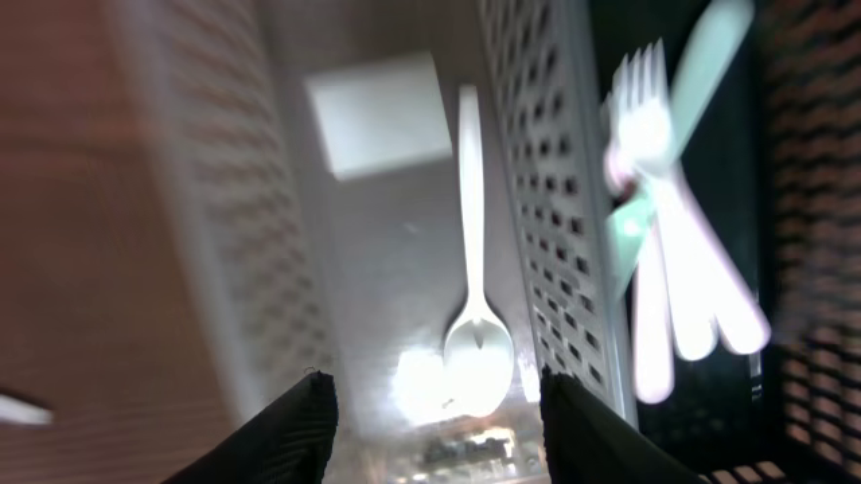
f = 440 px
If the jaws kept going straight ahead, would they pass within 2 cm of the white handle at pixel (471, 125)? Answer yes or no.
no

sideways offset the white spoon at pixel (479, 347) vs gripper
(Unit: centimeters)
right by 2.5 cm

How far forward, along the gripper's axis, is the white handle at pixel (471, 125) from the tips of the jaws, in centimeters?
14.9 cm

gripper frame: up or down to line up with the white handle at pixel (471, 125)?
up

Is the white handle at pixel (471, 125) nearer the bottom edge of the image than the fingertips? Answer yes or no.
no

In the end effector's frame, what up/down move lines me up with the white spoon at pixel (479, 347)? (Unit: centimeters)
down by 8.1 cm

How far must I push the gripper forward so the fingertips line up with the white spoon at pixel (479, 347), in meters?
0.115 m

